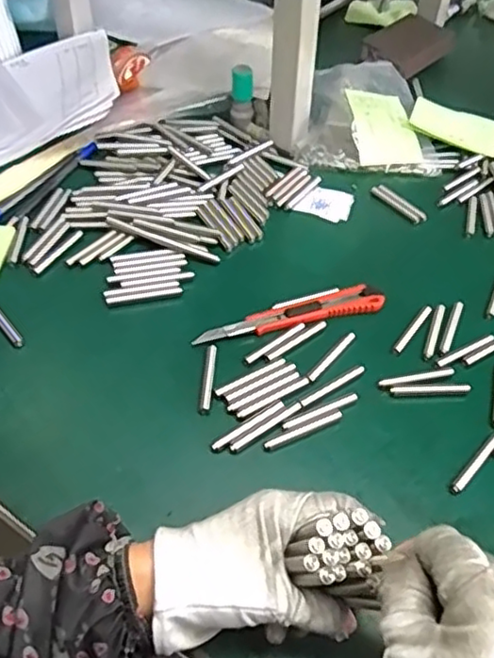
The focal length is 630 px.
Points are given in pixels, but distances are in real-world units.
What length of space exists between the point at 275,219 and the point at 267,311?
0.420 ft

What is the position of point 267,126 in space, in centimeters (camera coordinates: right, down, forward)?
(2.3, -20.9, 67.2)

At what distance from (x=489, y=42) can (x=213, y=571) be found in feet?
2.927

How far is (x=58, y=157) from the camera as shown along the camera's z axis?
2.108ft

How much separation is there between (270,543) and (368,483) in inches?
4.53

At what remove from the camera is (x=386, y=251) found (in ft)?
1.839

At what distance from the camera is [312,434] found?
42.4 cm

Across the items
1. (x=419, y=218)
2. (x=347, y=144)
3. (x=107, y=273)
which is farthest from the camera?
(x=347, y=144)

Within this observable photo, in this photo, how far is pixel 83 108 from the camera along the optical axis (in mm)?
632

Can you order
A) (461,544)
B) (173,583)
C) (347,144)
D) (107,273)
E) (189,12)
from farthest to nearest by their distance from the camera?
(189,12) → (347,144) → (107,273) → (173,583) → (461,544)

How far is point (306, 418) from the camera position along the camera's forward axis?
0.433 meters

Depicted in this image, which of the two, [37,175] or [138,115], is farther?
[138,115]

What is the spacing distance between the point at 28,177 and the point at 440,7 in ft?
1.878

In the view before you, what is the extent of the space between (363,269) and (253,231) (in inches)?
4.16

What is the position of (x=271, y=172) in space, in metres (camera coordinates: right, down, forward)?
(0.025, -0.153, 0.634)

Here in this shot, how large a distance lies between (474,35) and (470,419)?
72.3 cm

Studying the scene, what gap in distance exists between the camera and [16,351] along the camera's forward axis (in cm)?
47.3

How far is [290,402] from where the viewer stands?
44.2 cm

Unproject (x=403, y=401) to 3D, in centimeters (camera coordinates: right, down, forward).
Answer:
(11.4, 5.2, 44.6)

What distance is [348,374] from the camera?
0.461 metres

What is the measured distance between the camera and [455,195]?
24.52 inches

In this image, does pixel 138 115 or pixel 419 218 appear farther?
pixel 138 115
